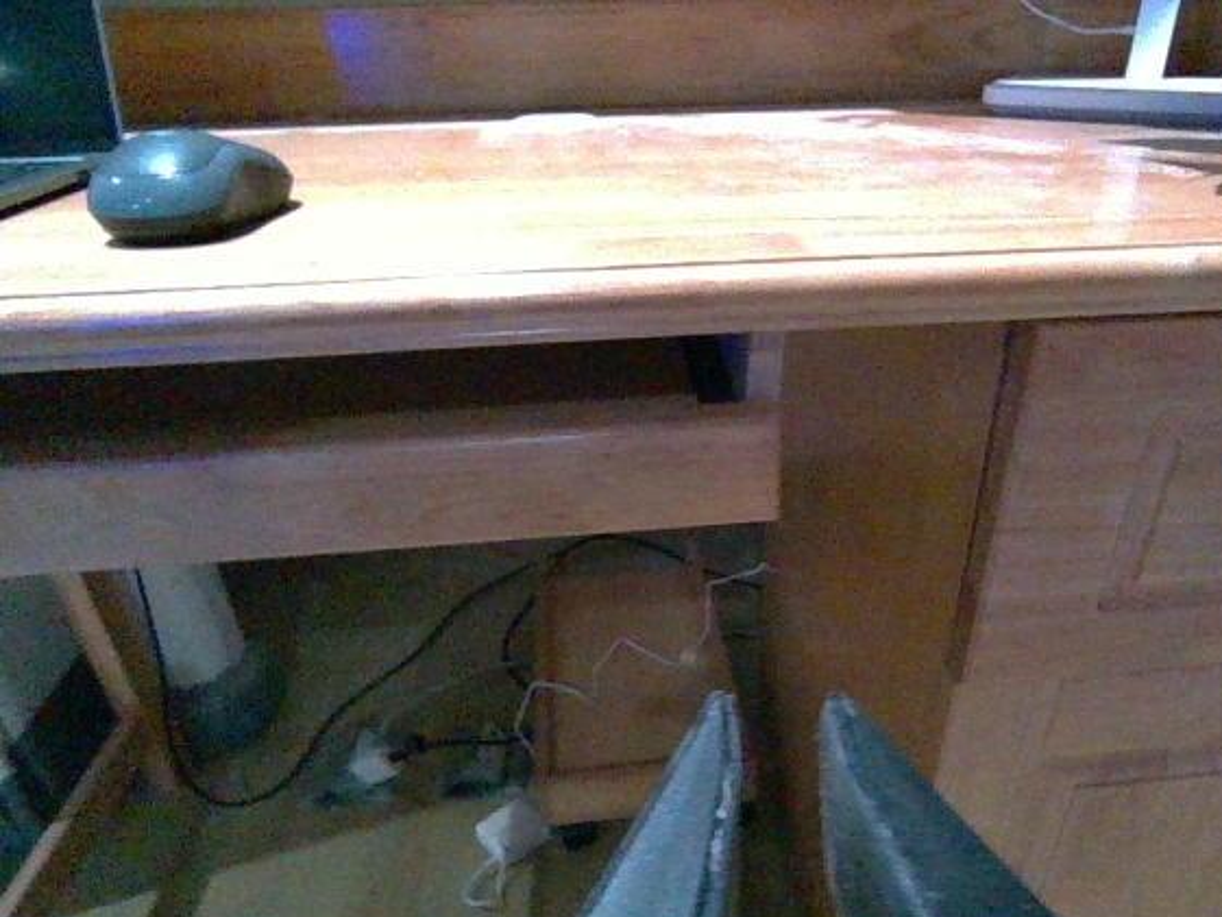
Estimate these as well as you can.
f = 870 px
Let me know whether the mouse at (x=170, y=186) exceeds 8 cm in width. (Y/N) N
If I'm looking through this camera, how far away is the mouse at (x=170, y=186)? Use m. 0.333 m, roughly.
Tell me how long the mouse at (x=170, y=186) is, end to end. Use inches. Estimated 3.1 in.
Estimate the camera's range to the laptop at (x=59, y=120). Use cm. 50.1 cm, roughly.
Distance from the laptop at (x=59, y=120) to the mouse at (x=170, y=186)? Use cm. Roughly 26.0 cm in a straight line.
